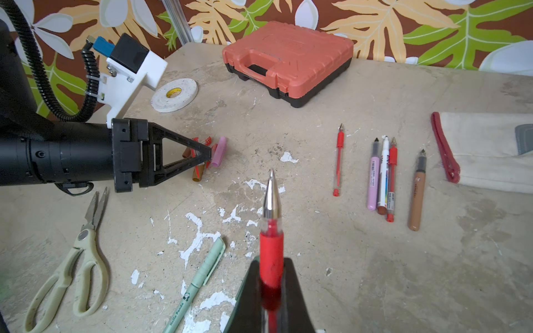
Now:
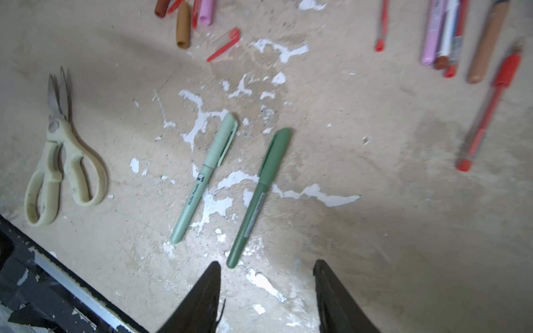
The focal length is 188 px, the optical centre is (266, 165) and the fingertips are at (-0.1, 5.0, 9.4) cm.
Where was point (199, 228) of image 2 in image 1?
out of view
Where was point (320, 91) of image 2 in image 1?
[292, 223]
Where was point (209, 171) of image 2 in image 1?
[194, 290]
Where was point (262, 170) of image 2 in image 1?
[239, 293]
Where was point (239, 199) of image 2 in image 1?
[216, 323]
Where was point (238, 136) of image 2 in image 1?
[224, 257]
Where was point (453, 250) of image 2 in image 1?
out of view
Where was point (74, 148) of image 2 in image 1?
[91, 256]
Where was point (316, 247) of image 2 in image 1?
out of view
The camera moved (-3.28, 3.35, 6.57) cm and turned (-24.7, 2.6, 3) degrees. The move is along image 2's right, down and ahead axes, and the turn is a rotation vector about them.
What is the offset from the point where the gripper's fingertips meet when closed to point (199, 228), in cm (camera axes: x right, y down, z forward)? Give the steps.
Same point in image 1: out of view, so can't triangulate
Depth ≈ 19.4 cm
Right of the camera ≈ -6.9 cm
Down from the camera ≈ 6.1 cm
Offset = (right, down, depth) - fingertips = (-6.9, 6.1, 19.4) - (-0.1, 5.0, 9.4) = (-6.8, 1.1, 10.0) cm
Would closing now pinch that exact spot? no
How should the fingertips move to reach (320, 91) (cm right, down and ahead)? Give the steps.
Same point in image 1: (292, 223)
Lens distortion: small, but non-square pixels can throw off triangulation
Depth ≈ 20.2 cm
Right of the camera ≈ 5.8 cm
Down from the camera ≈ -7.5 cm
Offset = (right, down, depth) - fingertips = (5.8, -7.5, 20.2) - (-0.1, 5.0, 9.4) = (5.9, -12.5, 10.8) cm
Would closing now pinch that exact spot? no
